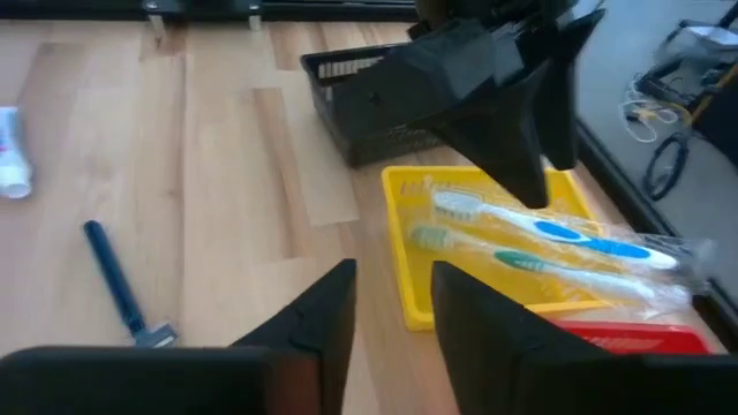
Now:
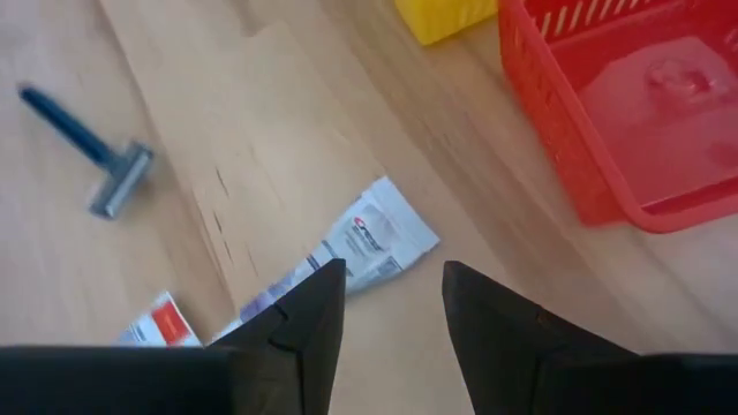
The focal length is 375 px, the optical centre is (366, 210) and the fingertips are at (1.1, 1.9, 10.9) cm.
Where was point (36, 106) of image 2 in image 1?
[94, 243]
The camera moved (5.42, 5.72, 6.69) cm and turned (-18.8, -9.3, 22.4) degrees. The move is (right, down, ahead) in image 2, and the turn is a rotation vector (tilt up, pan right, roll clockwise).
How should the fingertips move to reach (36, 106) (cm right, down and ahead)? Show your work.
In image 1: (94, 243)
Lens distortion: small
Corrected for the turn = (94, 243) rotated by (18.8, 9.3, -22.4) degrees = (186, 205)
Parallax in x = 186 − 36 = 150 px
Pixels from centre = 186 − 366 = -180 px
Depth = (focal length × move right − pixels from centre × move ahead) / parallax = (375 × 5.42 − (-180) × 6.69) / 150 = (2032.5 − (-1204.2)) / 150 = 3236.7 / 150 = 21.6 cm
Right of the camera ≈ -19.2 cm
Down from the camera ≈ -6.0 cm
Offset = (right, down, depth) − fingertips = (-19.2, -6.0, 21.6) − (1.1, 1.9, 10.9) = (-20.3, -7.9, 10.7) cm
Between the fingers? no
